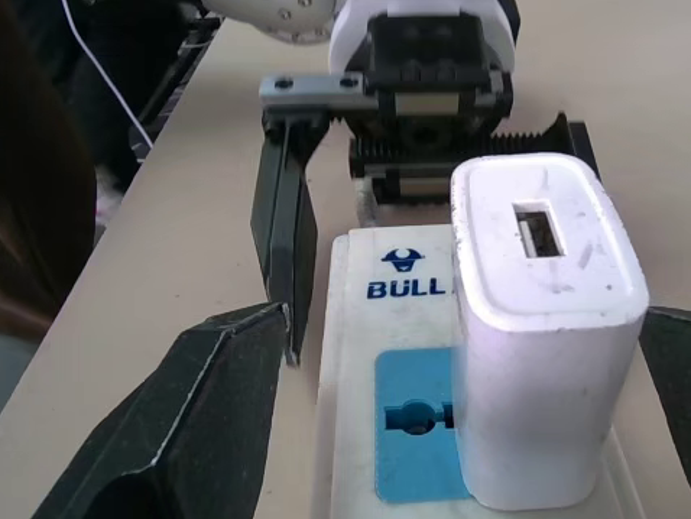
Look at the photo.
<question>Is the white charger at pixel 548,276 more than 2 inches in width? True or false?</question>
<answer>False</answer>
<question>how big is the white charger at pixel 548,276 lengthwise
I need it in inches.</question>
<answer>2.4 inches</answer>
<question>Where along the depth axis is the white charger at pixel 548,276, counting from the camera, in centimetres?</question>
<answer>8.2 centimetres</answer>
